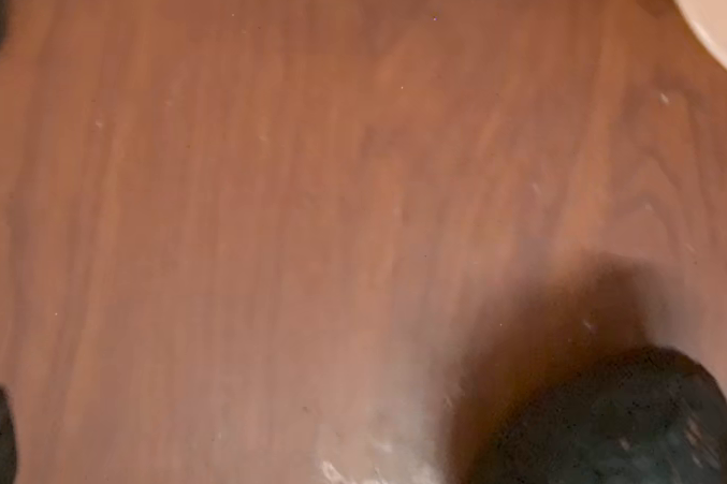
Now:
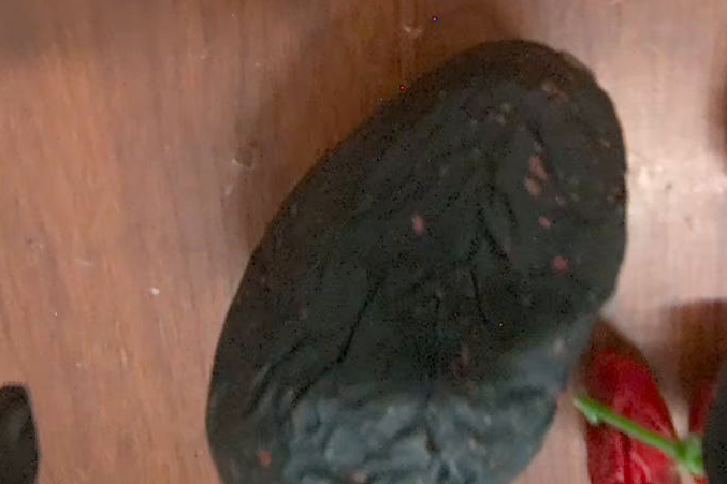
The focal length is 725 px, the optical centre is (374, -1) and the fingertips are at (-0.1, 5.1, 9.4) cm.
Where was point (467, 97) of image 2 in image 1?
[650, 374]
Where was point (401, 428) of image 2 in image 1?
out of view
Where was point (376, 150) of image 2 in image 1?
[589, 395]
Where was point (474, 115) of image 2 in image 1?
[655, 386]
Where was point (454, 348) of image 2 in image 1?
out of view
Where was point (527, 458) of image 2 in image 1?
out of view
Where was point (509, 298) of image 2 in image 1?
out of view
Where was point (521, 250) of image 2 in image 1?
[682, 477]
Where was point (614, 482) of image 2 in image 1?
out of view
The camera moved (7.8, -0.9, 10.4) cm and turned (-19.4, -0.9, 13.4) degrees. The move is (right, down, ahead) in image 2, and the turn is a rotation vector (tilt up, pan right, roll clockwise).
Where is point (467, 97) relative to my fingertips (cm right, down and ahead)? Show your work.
Match in image 1: (650, 374)
Lens distortion: small
Without the rotation = (650, 374) rotated by (19.4, 0.9, -13.4) degrees = (683, 37)
Shift in x = 683 - 467 = 216 px
Pixels from centre = 683 - 374 = 309 px
Depth = (focal length × move right - pixels from centre × move ahead) / shift = (725 × 7.8 - 309 × 10.4) / 216 = (5655 - 3213.6) / 216 = 2441.4 / 216 = 11.3 cm
Right of the camera = (x - centre x) × depth / focal length = (467 - 374) × 11.3 / 725 = 1.4 cm
Down from the camera = (y - centre y) × depth / focal length = (97 - (-1)) × 11.3 / 725 = 1.5 cm
Offset = (right, down, depth) - fingertips = (1.4, 1.5, 11.3) - (-0.1, 5.1, 9.4) = (1.5, -3.6, 1.9) cm
Is that point where the fingertips would close? no
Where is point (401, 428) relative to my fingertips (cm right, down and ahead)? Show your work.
Match in image 1: out of view, so can't triangulate
Depth ≈ 10.7 cm
Right of the camera ≈ 0.4 cm
Down from the camera ≈ 5.9 cm
Offset = (right, down, depth) - fingertips = (0.4, 5.9, 10.7) - (-0.1, 5.1, 9.4) = (0.5, 0.8, 1.3) cm
Is that point where the fingertips would close? maybe
